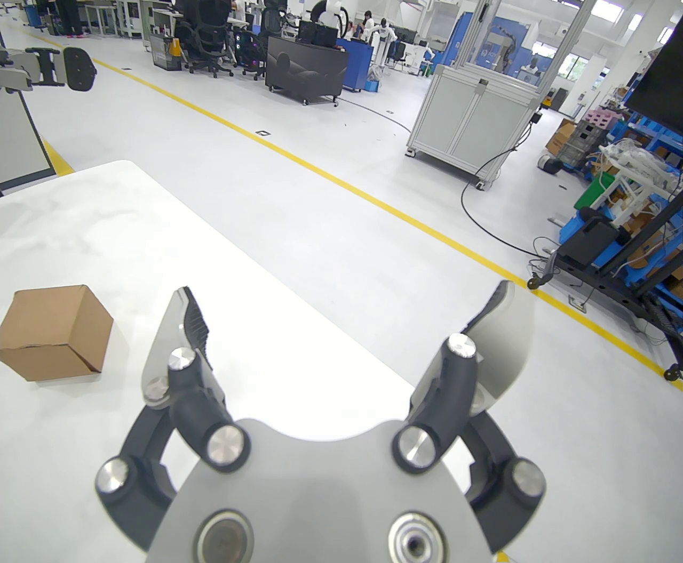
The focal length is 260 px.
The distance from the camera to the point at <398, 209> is 1.9 m.
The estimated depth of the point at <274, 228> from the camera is 1.5 m.
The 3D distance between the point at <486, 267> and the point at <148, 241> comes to 1.8 m.
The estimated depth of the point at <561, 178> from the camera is 3.7 m.
